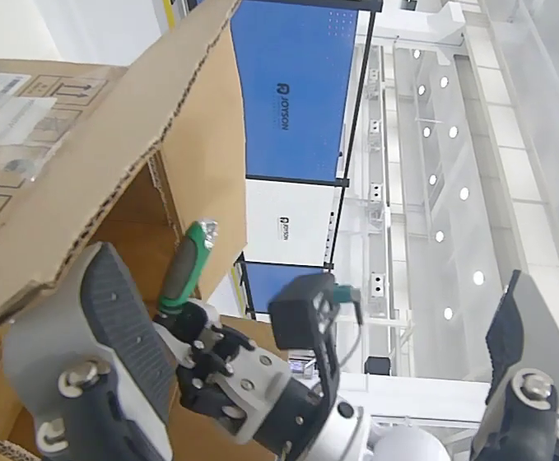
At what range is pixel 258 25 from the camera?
2429mm

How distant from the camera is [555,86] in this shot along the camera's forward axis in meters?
5.074

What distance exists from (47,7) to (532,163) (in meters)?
5.863

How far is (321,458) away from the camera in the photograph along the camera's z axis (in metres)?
0.274

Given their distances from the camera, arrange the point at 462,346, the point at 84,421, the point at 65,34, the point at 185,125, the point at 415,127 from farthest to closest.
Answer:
the point at 415,127 > the point at 462,346 > the point at 65,34 > the point at 185,125 > the point at 84,421

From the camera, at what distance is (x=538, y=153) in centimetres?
528.2

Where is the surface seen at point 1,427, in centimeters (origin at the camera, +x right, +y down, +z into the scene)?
(-27.4, 19.3, 38.6)

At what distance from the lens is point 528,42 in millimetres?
5631

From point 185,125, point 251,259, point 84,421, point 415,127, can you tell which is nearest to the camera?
point 84,421

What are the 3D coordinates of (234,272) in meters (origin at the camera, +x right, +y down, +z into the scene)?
(-0.520, 0.496, 4.652)

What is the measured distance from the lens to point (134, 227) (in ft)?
1.328

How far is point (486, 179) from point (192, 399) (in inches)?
257.72

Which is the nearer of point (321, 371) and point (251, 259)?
point (321, 371)

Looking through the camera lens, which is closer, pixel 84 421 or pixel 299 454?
pixel 84 421

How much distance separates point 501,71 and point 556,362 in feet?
23.990

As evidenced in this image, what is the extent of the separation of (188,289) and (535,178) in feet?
20.152

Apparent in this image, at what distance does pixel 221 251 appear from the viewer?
0.510m

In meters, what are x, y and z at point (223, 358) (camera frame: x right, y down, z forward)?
(-0.047, 0.108, 0.331)

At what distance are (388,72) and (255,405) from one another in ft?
28.690

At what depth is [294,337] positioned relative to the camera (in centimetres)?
24.8

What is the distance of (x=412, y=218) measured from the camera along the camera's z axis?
23.642ft

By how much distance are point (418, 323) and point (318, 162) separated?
450.4 cm

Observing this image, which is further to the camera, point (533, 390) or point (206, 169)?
point (206, 169)
